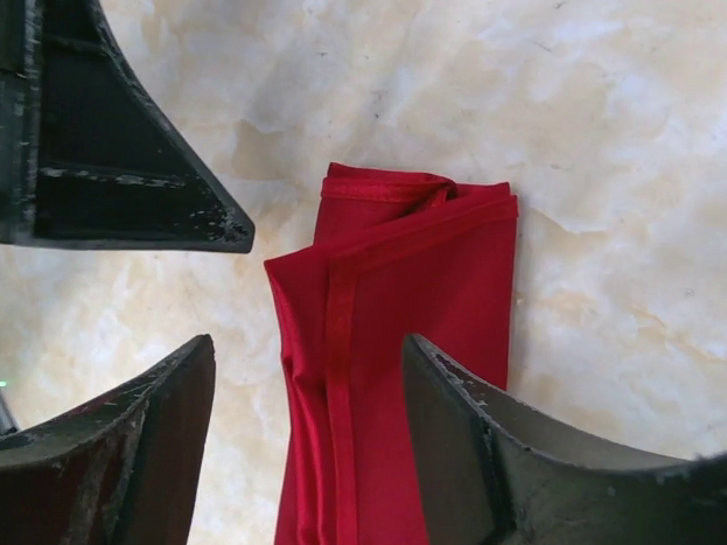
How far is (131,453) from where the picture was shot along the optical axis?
7.6cm

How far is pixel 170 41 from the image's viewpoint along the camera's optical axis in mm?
279

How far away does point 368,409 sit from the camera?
0.648 ft

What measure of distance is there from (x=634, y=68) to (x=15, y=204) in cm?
21.1

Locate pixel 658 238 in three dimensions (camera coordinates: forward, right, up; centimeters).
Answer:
(18.1, 10.1, 1.2)

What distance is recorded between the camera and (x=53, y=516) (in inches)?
2.09

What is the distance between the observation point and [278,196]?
0.795ft

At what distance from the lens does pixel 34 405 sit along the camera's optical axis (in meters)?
0.305

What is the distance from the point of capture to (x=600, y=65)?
192 mm

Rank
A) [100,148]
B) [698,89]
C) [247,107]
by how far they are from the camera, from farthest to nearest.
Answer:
[247,107] → [698,89] → [100,148]

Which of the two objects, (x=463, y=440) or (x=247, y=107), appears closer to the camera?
(x=463, y=440)

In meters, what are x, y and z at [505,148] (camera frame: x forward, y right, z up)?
(0.203, 0.055, 0.048)

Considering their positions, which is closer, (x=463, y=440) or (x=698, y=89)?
(x=463, y=440)

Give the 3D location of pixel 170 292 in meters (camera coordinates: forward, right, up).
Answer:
(0.266, -0.105, -0.011)

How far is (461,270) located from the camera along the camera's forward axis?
0.631 feet

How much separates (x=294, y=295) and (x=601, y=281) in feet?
0.359

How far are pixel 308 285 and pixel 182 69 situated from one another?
0.174 m

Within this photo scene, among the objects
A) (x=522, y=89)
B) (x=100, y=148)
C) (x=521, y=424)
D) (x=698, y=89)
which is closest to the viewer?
(x=521, y=424)

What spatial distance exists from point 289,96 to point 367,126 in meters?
0.046

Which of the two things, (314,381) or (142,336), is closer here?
(314,381)

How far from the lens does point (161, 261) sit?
27.0 centimetres

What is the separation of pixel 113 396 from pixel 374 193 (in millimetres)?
137

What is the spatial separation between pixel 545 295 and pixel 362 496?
106mm
